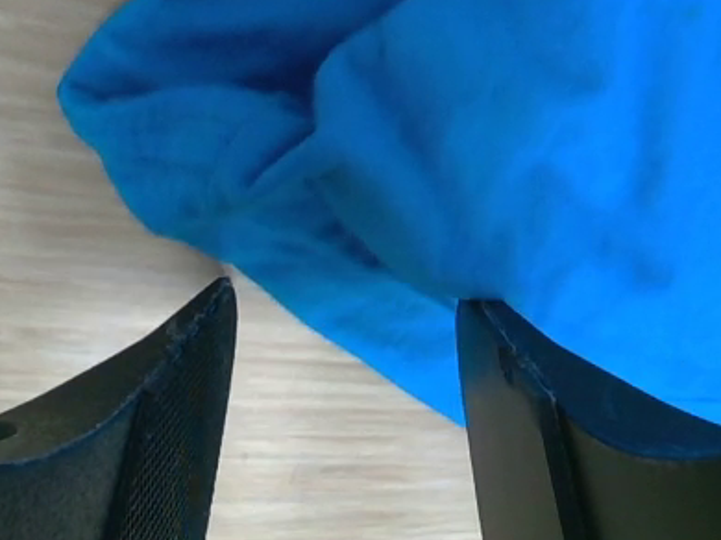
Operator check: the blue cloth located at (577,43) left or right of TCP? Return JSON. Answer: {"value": "right"}
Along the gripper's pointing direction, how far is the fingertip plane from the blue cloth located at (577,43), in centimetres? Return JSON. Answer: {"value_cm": 2.7}
